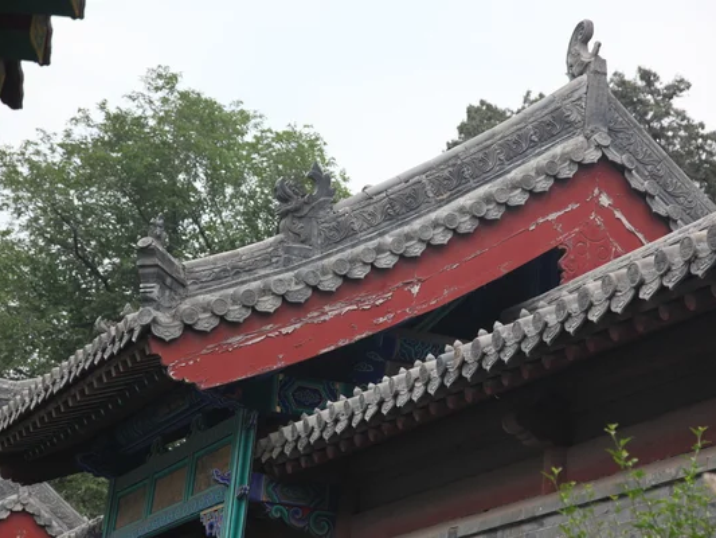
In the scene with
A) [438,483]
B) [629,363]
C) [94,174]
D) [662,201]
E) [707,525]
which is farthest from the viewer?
[94,174]

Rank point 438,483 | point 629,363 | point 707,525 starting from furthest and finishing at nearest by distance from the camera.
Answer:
point 438,483 > point 629,363 > point 707,525

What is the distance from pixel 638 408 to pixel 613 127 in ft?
12.6

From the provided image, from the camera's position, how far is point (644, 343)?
6.83 meters

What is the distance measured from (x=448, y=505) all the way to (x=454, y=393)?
1.23 metres

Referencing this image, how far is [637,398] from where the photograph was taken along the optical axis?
711 centimetres

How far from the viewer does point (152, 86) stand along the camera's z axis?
29.1 metres

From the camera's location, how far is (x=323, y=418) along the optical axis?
872 cm

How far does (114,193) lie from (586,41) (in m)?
17.8

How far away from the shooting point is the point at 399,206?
10.4 metres

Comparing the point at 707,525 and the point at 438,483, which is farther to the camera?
the point at 438,483

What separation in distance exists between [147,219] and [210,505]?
1701 cm

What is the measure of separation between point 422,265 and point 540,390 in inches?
106

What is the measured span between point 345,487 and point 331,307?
1.36 metres

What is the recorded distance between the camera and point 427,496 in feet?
28.6

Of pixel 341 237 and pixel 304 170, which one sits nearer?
pixel 341 237

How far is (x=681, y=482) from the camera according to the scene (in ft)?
20.6

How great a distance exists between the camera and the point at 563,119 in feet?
34.1

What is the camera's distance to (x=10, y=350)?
80.8 ft

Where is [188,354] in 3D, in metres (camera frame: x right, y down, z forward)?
(-1.21, 0.61, 9.23)

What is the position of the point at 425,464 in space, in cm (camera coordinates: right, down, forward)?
(46, 133, 880)

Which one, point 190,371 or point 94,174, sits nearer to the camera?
point 190,371

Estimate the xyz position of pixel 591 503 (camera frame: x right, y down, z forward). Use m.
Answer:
(1.22, 1.22, 6.73)
